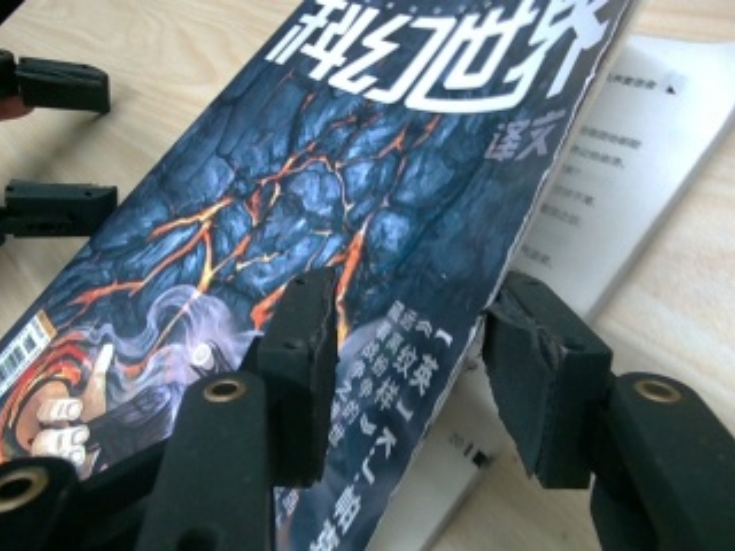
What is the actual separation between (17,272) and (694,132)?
282mm

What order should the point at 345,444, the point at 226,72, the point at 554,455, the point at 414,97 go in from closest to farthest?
the point at 554,455 < the point at 345,444 < the point at 414,97 < the point at 226,72

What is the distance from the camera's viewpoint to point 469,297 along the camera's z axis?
0.320ft

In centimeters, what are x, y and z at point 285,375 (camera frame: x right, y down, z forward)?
(-1.2, 1.5, 7.3)

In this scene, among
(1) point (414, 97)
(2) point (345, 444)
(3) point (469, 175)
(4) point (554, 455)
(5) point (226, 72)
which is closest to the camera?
(4) point (554, 455)

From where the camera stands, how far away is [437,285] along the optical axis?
0.356ft

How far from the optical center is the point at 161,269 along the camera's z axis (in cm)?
18.9

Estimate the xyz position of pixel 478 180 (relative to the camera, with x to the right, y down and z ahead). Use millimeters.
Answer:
(27, -23, 122)

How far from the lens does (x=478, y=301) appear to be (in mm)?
95

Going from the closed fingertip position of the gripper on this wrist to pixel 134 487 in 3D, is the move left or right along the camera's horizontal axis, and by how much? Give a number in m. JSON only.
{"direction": "left", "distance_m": 0.039}

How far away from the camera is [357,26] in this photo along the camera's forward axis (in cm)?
20.8

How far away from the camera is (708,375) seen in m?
0.11

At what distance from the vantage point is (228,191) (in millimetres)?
193

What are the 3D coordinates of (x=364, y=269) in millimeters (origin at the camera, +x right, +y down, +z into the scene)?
(-1, -2, 140)

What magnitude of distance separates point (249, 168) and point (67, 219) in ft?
0.27

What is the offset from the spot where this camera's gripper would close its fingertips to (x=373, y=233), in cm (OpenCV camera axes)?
(-0.7, -2.1, 3.5)

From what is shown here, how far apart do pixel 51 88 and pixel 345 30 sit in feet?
0.52

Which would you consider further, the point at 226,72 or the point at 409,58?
the point at 226,72

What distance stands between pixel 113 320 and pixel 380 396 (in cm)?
13.0

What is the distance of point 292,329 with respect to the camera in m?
0.08

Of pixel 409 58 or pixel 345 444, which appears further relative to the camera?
pixel 409 58

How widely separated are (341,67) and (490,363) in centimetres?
14.9

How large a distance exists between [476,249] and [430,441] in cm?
5.6

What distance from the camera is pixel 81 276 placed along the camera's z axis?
0.21 metres

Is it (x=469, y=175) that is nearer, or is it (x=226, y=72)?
(x=469, y=175)

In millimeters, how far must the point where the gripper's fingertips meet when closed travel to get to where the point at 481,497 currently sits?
50

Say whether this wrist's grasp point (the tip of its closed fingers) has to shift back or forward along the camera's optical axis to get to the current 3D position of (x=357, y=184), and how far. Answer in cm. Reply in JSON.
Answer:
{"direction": "forward", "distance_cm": 5.3}
